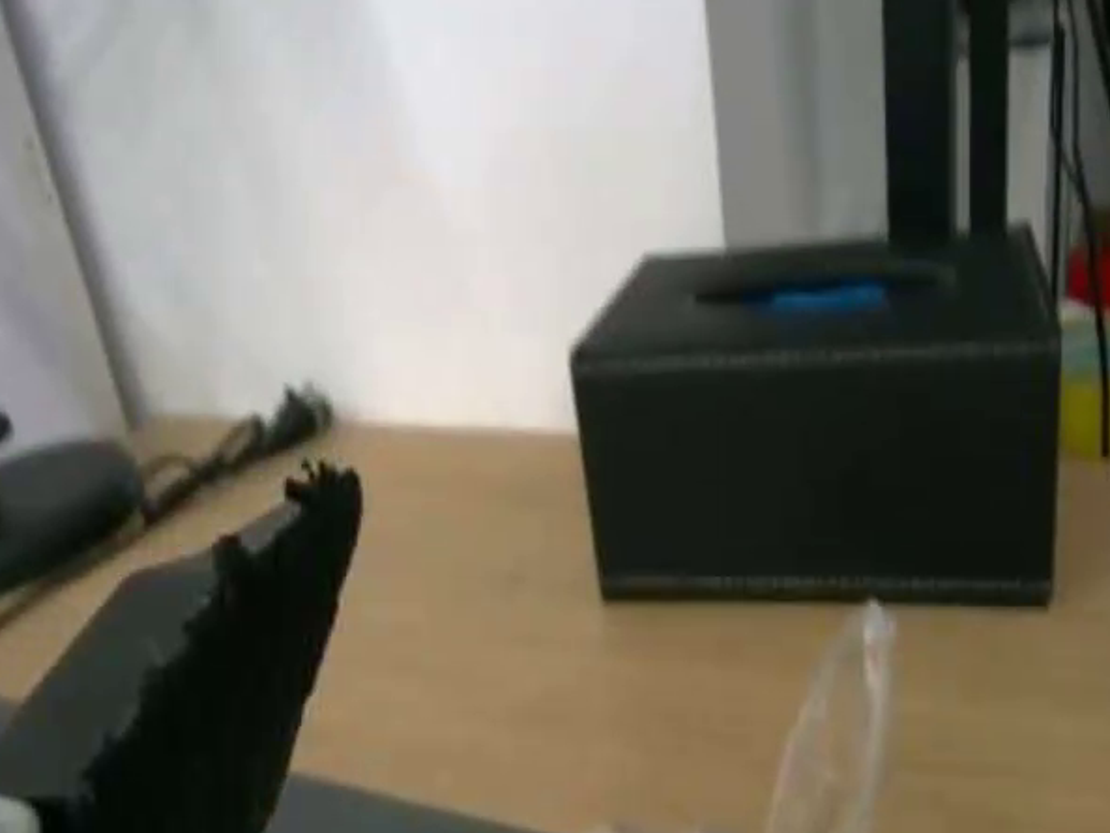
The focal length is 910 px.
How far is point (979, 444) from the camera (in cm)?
36.5
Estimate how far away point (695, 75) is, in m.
0.507
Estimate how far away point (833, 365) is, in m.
0.370
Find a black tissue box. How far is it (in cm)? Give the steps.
Location: (820, 420)
Opposite edges: (577, 415), (1056, 415)
Span in the image = 1056 − 577 = 479 px
Real span ≈ 19.8 cm
Depth = focal length × real span / span in the image = 910 × 19.8 / 479 = 37.6 cm
